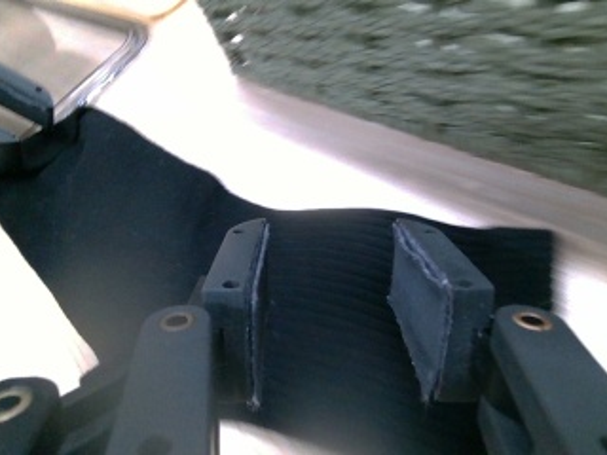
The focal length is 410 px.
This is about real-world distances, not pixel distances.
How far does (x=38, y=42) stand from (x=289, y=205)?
289 mm

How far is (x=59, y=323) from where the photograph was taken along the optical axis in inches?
6.48

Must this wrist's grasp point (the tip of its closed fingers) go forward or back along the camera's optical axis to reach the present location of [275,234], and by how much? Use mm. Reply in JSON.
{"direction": "forward", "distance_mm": 40}

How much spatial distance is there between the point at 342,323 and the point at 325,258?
2.8cm

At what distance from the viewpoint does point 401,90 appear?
0.476 ft

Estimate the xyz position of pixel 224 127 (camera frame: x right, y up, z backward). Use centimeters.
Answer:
(-3.8, 4.8, -19.6)

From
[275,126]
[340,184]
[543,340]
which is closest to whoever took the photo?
[543,340]

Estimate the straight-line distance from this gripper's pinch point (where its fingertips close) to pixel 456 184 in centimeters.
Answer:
5.9

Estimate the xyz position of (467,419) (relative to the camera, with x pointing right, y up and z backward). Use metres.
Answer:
(0.034, -0.040, -0.086)

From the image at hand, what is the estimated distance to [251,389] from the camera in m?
0.069

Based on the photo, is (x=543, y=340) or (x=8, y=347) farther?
(x=8, y=347)

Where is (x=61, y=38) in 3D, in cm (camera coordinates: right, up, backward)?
(-18.3, 14.3, -30.5)

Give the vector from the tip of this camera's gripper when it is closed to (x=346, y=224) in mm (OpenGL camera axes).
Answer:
(8, 7, -27)

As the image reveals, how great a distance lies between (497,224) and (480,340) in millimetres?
71

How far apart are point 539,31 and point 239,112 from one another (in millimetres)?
132

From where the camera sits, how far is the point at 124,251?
0.564 ft

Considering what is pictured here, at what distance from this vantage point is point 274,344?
11.4cm

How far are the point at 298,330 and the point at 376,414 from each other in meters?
0.031

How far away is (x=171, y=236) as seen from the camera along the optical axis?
0.552ft

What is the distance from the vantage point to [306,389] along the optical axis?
100 millimetres

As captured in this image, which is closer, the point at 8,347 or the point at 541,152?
the point at 541,152

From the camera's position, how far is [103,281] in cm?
16.7

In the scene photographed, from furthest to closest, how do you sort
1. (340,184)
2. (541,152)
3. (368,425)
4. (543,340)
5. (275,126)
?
1. (275,126)
2. (340,184)
3. (541,152)
4. (368,425)
5. (543,340)

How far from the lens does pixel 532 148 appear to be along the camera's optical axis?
12.9 cm

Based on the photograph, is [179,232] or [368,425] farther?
[179,232]

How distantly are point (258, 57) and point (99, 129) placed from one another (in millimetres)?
97

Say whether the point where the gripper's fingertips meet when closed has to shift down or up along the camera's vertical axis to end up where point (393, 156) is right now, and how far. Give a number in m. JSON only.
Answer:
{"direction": "up", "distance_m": 0.033}
